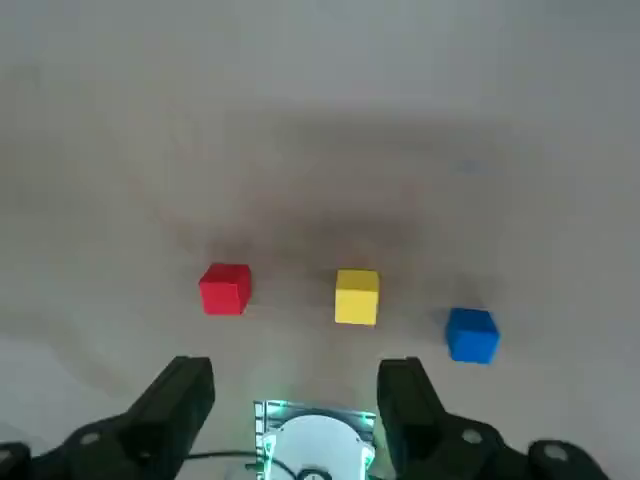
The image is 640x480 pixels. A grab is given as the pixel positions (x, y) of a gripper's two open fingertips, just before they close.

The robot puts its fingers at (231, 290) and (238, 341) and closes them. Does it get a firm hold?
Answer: No

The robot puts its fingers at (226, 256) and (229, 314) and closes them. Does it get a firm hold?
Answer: Yes

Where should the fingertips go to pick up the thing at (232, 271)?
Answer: [[203, 264], [252, 305]]

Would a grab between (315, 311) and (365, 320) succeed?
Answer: No

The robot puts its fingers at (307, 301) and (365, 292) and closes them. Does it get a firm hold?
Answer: No

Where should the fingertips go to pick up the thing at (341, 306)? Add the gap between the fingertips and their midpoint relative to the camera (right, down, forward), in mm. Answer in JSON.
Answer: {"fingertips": [[329, 291], [384, 294]], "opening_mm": 70, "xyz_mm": [43, 62, 489]}

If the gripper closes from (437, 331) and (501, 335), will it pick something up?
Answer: Yes

